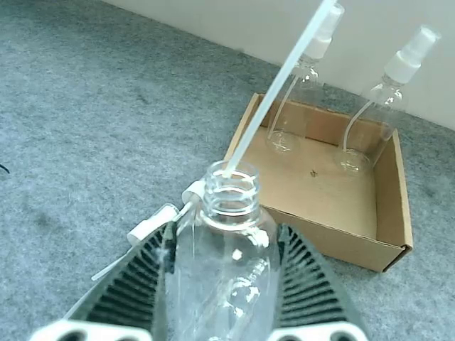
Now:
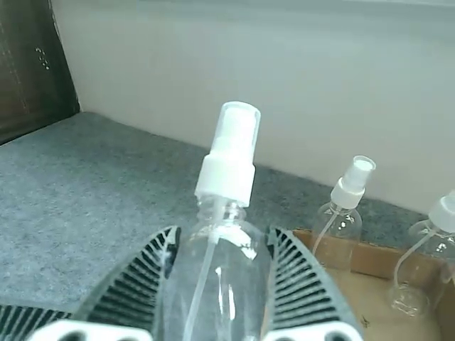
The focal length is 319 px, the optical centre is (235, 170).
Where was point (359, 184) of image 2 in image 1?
[328, 30]
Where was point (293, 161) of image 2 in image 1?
[265, 45]
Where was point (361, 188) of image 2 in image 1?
[329, 35]
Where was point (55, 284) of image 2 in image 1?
[18, 126]
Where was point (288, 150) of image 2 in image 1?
[261, 33]
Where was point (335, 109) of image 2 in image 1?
out of view
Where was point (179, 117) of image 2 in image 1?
out of view
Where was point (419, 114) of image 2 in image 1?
out of view
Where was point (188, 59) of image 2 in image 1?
out of view
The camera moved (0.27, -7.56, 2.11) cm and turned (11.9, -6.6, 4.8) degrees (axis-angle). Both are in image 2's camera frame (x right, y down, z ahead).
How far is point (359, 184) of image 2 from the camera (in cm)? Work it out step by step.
Match in image 1: (328, 30)
Lens distortion: small
Corrected for the turn = (328, 30) rotated by (-11.9, 6.6, -4.8) degrees = (352, 91)
Shift in y = 91 - 184 = -93 px
Pixels from centre = 91 - 170 = -79 px
Depth = (focal length * move down - pixels from centre * move ahead) / shift = (319 * (-7.56) - (-79) * 2.11) / (-93) = (-2411.64 - (-166.69)) / (-93) = -2244.95 / (-93) = 24.1 cm
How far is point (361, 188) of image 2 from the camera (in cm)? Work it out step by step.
Match in image 1: (329, 35)
Lens distortion: small
Corrected for the turn = (329, 35) rotated by (-11.9, 6.6, -4.8) degrees = (354, 96)
Shift in y = 96 - 188 = -92 px
Pixels from centre = 96 - 170 = -74 px
Depth = (focal length * move down - pixels from centre * move ahead) / shift = (319 * (-7.56) - (-74) * 2.11) / (-92) = (-2411.64 - (-156.14)) / (-92) = -2255.5 / (-92) = 24.5 cm
